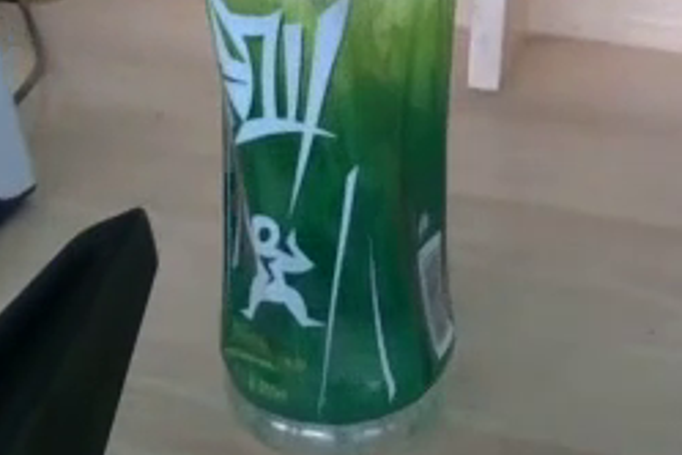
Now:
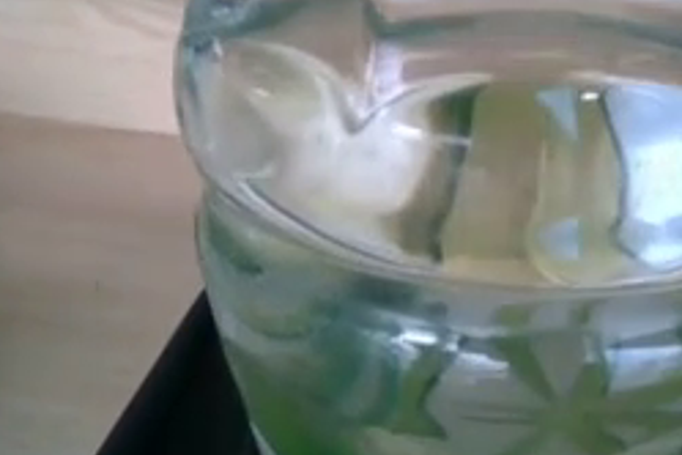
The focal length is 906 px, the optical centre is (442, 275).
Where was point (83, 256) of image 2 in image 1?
[147, 92]
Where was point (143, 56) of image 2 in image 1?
out of view
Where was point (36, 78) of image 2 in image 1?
out of view
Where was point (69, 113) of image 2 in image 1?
out of view
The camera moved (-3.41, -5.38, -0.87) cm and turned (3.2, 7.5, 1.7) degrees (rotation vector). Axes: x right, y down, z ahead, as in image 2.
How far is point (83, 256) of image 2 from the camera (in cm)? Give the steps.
In image 1: (147, 92)
Lens distortion: small
Without the rotation = (147, 92) rotated by (-3.2, -7.5, -1.7) degrees = (8, 147)
Disparity in y = 147 − 256 = -109 px
Pixels from centre = 147 − 275 = -128 px
Depth = (focal length × move down − pixels from centre × move ahead) / disparity = (906 × (-5.38) − (-128) × (-0.87)) / (-109) = (-4874.28 − 111.36) / (-109) = -4985.64 / (-109) = 45.7 cm
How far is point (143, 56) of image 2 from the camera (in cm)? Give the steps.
In image 1: out of view, so can't triangulate
Depth ≈ 58.5 cm
